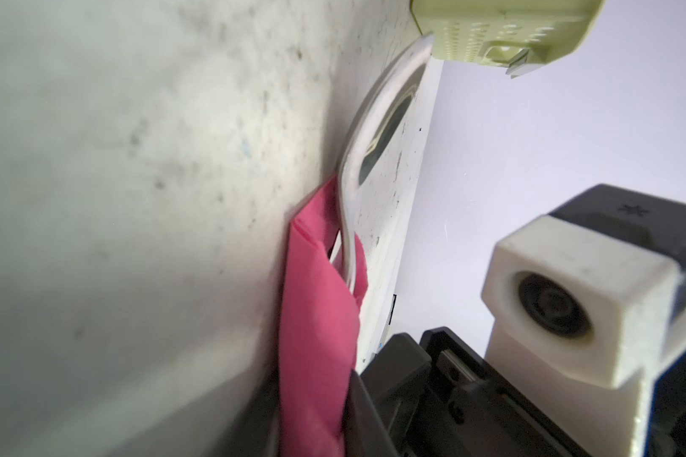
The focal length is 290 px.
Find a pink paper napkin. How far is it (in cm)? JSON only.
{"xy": [319, 322], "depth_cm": 7.4}
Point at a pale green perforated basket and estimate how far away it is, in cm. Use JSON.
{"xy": [511, 21], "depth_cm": 14.2}
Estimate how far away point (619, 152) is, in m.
0.500
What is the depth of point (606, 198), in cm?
8.3
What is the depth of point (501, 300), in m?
0.087
